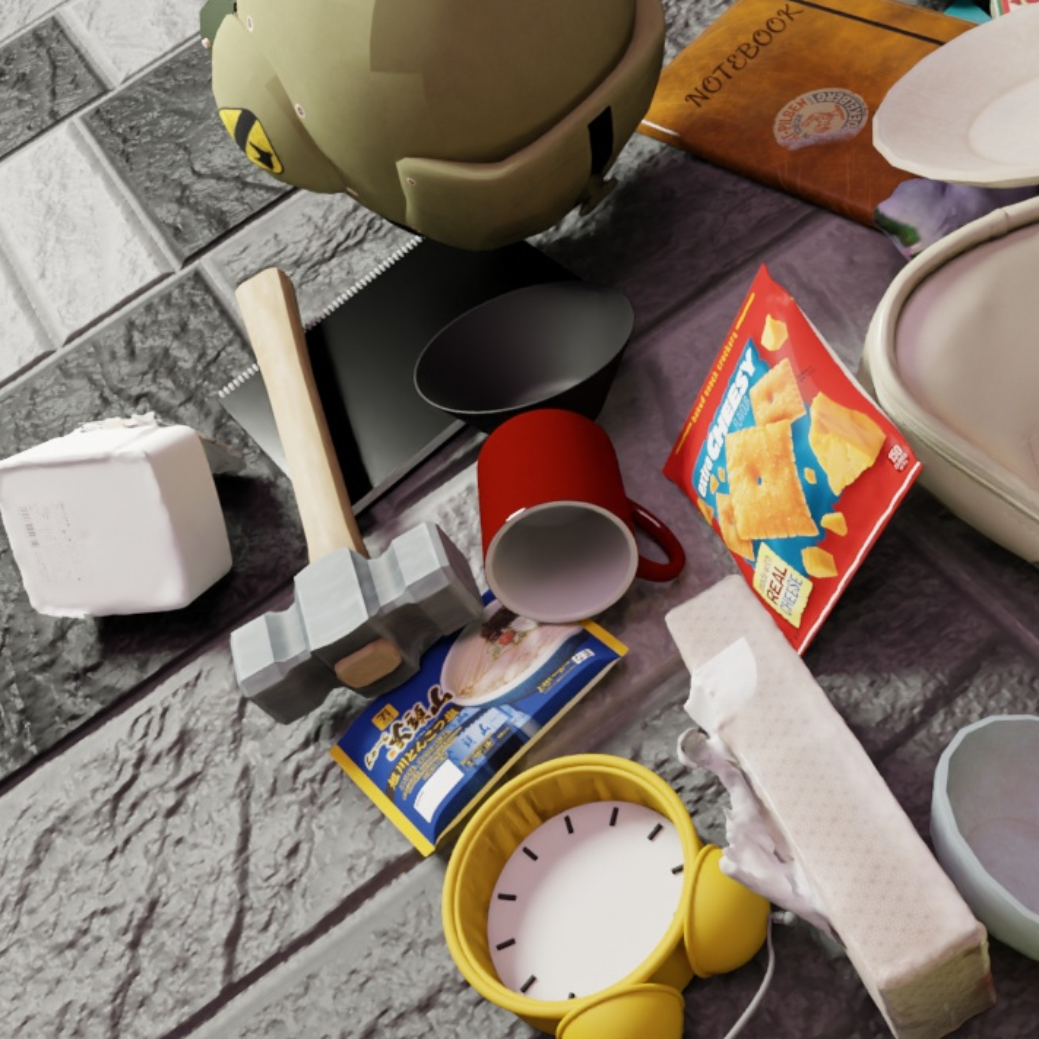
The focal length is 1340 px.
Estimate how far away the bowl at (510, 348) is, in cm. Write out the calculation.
Opposite edges: (414, 366), (629, 340)
True size: about 11.9 cm
Size in the image = sqrt((629 - 414)^2 + (366 - 340)^2) = 217 px
Distance from the camera = focal length * true size / size in the image = 1340 * 11.9 / 217 = 73.5 cm
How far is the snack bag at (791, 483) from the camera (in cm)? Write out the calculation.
Opposite edges: (759, 268), (799, 653)
True size: about 18.2 cm
Size in the image = sqrt((799 - 759)^2 + (653 - 268)^2) = 387 px
Distance from the camera = focal length * true size / size in the image = 1340 * 18.2 / 387 = 63.0 cm
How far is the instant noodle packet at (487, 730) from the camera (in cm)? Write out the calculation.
Opposite edges: (599, 625), (400, 833)
True size: about 14.0 cm
Size in the image = sqrt((599 - 400)^2 + (833 - 625)^2) = 288 px
Distance from the camera = focal length * true size / size in the image = 1340 * 14.0 / 288 = 65.1 cm
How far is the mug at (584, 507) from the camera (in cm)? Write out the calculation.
Opposite edges: (568, 410), (568, 623)
True size: about 10.6 cm
Size in the image = 623 - 410 = 213 px
Distance from the camera = focal length * true size / size in the image = 1340 * 10.6 / 213 = 66.7 cm
